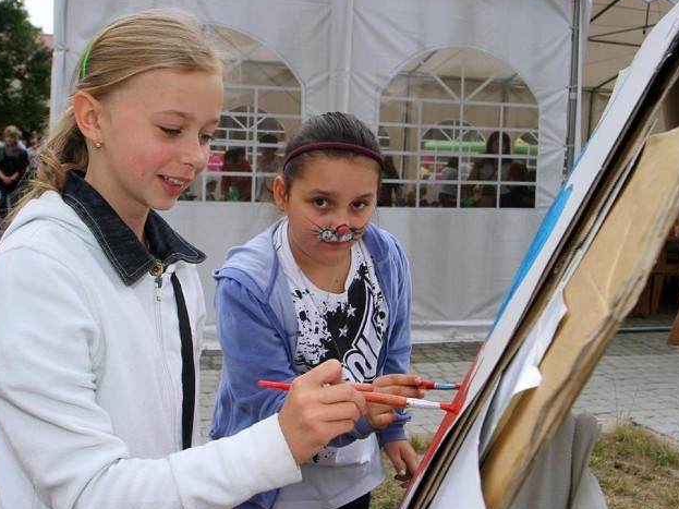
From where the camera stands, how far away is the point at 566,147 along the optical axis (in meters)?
6.97

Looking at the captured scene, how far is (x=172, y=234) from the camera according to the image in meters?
1.50

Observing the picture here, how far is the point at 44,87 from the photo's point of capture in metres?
39.4

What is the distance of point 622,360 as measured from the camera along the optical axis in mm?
6638

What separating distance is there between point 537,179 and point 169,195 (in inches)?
238

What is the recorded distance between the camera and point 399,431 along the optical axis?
193cm

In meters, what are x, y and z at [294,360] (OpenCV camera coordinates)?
(-0.11, 0.25, 1.78)

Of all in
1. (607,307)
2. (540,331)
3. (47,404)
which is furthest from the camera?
(47,404)

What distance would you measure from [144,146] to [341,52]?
515 centimetres

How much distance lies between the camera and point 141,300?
1303 mm

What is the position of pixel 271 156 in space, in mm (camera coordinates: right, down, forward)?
(-571, -828, 6266)

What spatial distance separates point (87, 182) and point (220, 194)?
16.3 feet

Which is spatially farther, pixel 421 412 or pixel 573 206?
pixel 421 412

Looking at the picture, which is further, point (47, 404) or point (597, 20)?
point (597, 20)

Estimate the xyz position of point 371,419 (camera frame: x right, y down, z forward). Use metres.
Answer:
(0.06, 0.32, 1.45)

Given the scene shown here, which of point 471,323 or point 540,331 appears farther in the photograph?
point 471,323

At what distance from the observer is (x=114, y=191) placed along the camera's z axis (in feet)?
4.39

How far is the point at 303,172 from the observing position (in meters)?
1.80

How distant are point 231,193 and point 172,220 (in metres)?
0.54

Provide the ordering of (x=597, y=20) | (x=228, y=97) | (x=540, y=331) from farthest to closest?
(x=597, y=20), (x=228, y=97), (x=540, y=331)

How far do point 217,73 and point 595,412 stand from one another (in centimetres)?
451

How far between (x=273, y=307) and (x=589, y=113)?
38.6 feet

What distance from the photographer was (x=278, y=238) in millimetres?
1877
